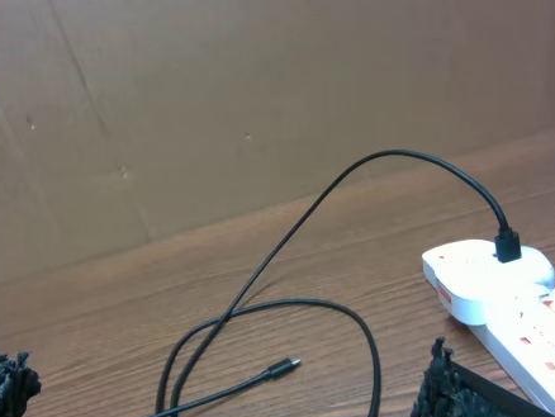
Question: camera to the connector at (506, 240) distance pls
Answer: About 27.6 cm

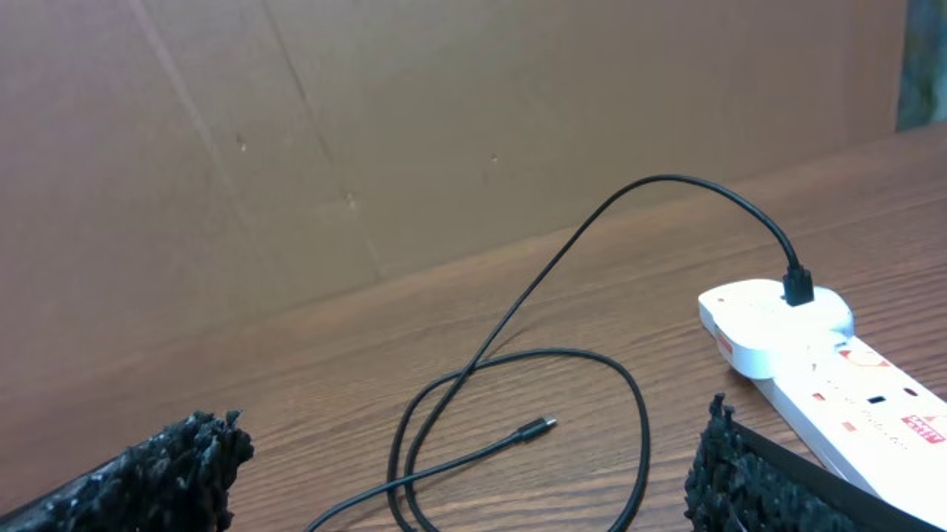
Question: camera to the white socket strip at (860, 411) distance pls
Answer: About 24.7 cm

